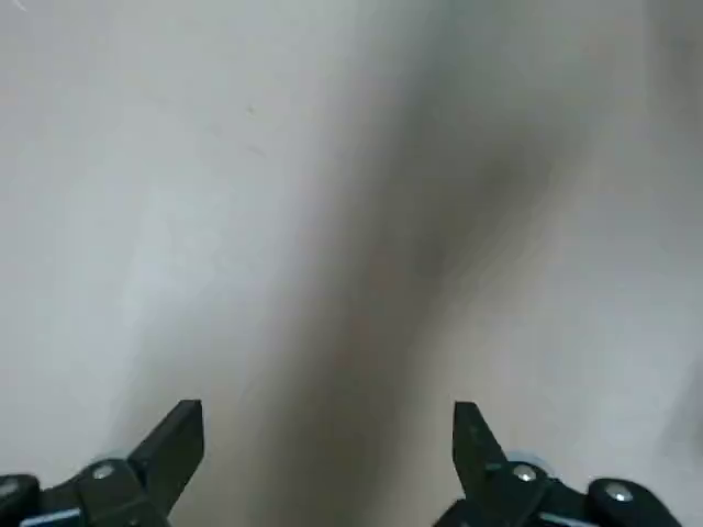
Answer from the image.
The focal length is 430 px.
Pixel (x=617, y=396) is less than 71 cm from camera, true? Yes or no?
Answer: yes
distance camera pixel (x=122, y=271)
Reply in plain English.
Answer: 43 cm.
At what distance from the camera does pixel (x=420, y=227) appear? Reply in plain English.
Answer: Roughly 43 cm from the viewpoint.
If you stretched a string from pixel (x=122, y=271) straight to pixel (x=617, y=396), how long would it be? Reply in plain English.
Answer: About 54 cm.
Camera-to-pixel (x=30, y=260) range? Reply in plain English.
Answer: Somewhere near 43 cm.
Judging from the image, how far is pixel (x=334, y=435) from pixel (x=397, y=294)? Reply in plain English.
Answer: Somewhere around 17 cm.
